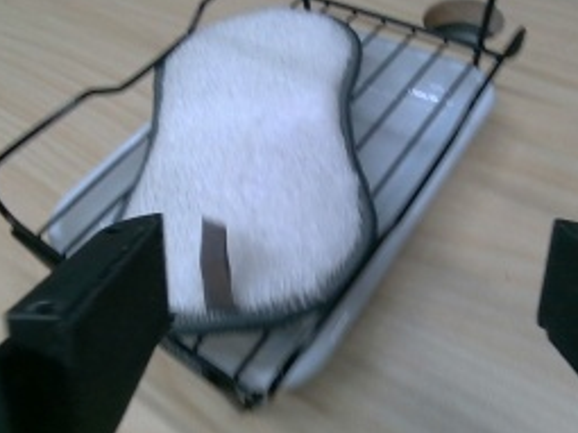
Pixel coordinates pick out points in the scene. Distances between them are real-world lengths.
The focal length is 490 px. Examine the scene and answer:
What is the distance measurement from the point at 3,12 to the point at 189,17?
14.9 centimetres

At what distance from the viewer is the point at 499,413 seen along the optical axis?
17.2 cm

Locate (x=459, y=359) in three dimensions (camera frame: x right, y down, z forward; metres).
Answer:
(0.064, 0.054, 0.185)

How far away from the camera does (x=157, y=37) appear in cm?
32.5

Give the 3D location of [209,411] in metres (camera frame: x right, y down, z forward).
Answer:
(-0.029, 0.073, 0.186)

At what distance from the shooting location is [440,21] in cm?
32.2

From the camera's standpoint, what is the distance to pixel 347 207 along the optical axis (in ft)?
0.551

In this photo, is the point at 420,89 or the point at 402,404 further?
the point at 420,89

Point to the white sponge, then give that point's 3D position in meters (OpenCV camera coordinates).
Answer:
[261,148], at (-0.010, -0.025, 0.181)

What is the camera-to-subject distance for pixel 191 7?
0.342m

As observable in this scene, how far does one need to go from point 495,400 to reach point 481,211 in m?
0.083

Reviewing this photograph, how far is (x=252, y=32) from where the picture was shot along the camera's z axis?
21.4 cm

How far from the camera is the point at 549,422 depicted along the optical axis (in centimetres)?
16.9

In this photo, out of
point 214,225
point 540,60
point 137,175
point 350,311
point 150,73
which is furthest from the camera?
point 150,73

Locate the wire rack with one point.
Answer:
(107, 89)

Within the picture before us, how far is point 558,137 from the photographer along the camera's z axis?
24.1 cm

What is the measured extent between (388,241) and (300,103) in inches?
2.49

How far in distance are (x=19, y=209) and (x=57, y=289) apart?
8.45 inches
